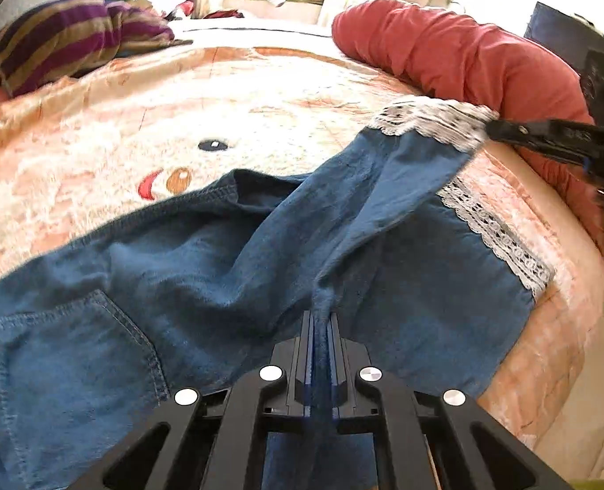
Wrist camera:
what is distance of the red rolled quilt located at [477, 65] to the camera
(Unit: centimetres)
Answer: approx. 42 centimetres
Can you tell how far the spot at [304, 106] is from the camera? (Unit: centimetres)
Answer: approx. 36 centimetres
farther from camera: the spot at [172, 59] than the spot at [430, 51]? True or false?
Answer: false
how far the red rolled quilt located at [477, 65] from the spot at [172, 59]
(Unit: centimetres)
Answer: approx. 64 centimetres
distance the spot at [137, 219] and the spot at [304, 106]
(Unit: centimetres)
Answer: approx. 30 centimetres
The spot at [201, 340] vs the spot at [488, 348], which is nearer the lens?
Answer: the spot at [201, 340]
